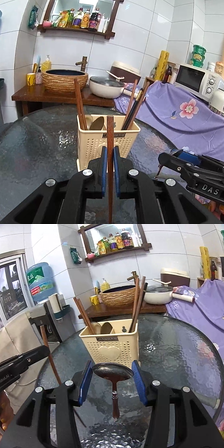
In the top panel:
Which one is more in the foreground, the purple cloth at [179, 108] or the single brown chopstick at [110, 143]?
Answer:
The single brown chopstick.
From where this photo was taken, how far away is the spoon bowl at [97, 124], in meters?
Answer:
0.30 m.
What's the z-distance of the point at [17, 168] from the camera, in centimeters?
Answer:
24 cm.
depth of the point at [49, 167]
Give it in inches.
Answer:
11 in.
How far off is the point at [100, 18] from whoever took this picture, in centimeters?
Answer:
89 cm.
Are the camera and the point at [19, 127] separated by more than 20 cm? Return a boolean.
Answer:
True
